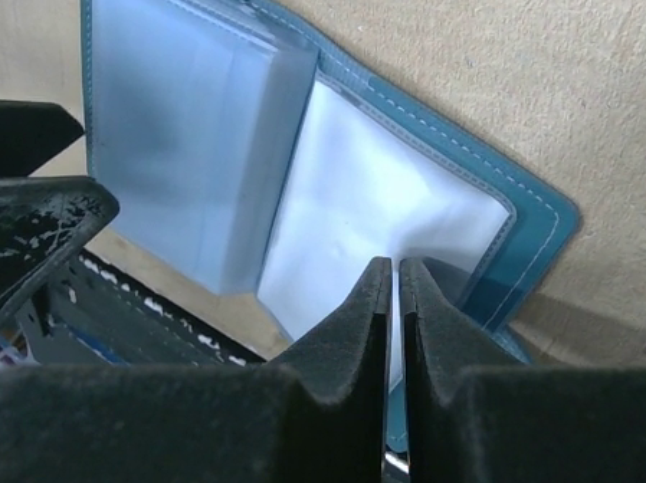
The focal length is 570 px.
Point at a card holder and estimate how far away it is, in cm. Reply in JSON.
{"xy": [265, 164], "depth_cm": 15.7}
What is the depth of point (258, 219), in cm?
17.2
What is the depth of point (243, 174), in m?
0.157
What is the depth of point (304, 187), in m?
0.161
